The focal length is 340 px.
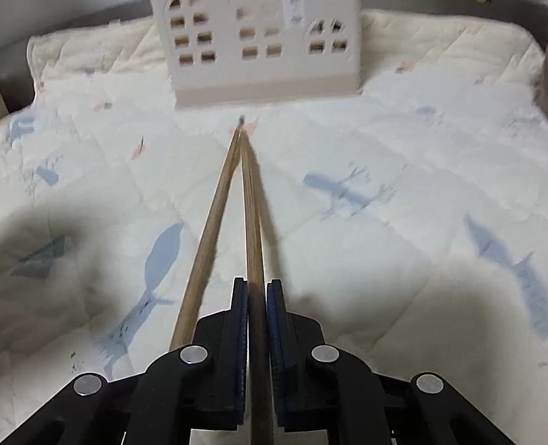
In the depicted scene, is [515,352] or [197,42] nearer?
[515,352]

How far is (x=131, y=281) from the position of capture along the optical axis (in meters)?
0.18

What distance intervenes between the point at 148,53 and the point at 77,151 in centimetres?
17.9

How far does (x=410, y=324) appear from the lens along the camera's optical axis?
0.482ft

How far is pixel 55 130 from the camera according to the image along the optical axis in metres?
0.33

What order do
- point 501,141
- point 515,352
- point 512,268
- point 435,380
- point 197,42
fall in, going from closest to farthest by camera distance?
point 435,380 < point 515,352 < point 512,268 < point 501,141 < point 197,42

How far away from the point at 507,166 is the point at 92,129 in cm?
39.5

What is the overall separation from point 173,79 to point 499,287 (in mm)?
321

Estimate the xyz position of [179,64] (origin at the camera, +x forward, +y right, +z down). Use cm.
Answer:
(29.3, -8.9, -15.1)

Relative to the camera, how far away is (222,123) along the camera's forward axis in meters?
0.29

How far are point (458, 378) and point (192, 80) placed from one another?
319 millimetres

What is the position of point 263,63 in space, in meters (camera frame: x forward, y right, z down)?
(0.289, -0.008, -0.146)

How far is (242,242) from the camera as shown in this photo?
0.630ft

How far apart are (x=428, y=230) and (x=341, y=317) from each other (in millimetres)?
77

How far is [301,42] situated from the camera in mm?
277

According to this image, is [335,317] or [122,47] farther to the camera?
[122,47]

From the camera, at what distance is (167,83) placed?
0.38 metres

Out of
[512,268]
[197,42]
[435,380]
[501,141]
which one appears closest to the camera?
[435,380]

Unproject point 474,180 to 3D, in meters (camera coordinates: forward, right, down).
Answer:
(0.212, 0.144, -0.028)

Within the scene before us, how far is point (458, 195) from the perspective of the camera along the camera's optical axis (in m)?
0.20

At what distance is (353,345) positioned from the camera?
143 millimetres

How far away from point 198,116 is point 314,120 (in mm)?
111

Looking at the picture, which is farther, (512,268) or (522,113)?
(522,113)
